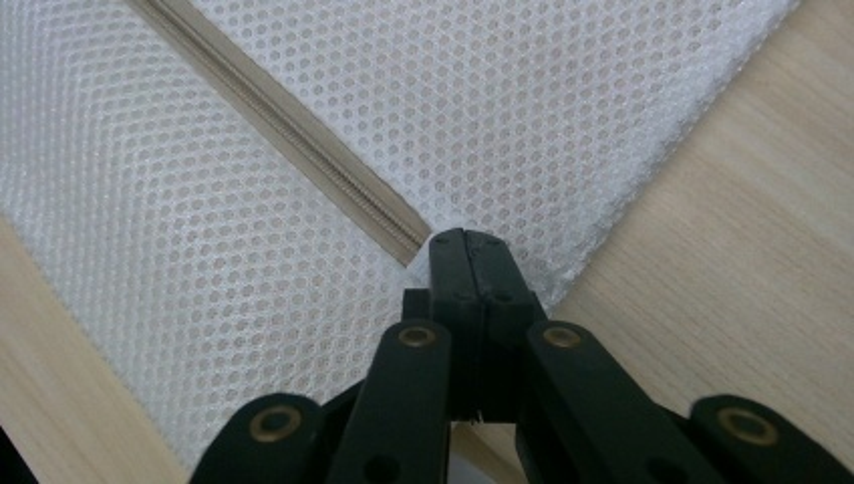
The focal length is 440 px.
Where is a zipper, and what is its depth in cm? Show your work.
Position in the image: (291, 138)
Edge pixels: (264, 135), (297, 100)
Apparent span = √((297 − 264)² + (135 − 100)²) = 48 px
Actual span ≈ 1.4 cm
Distance = focal length × actual span / apparent span = 440 × 1.4 / 48 = 12.8 cm
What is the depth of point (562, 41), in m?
0.115
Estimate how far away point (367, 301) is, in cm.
9.9
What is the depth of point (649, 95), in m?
0.110
